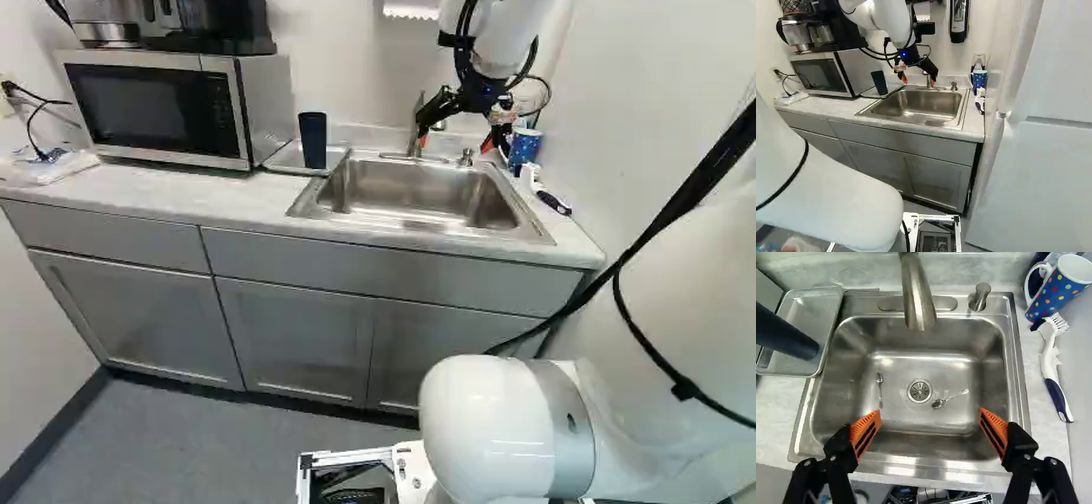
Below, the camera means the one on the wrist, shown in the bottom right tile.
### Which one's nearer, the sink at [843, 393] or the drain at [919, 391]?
sink

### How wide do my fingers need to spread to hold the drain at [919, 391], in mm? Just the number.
112

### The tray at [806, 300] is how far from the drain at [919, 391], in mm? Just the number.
542

